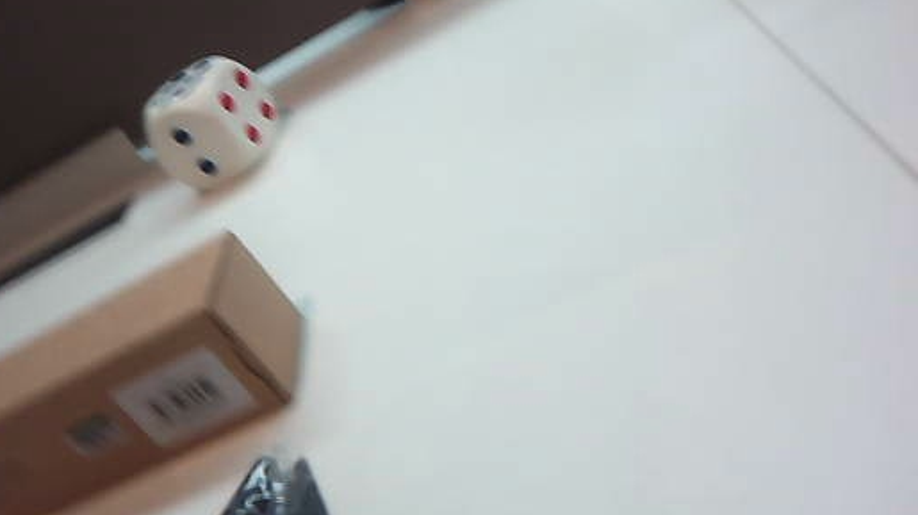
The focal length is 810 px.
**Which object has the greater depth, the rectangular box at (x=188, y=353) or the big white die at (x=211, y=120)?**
The big white die is further.

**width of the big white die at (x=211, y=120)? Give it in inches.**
Looks like 4.2 in.

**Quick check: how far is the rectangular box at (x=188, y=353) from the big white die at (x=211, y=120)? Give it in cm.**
roughly 28.1 cm

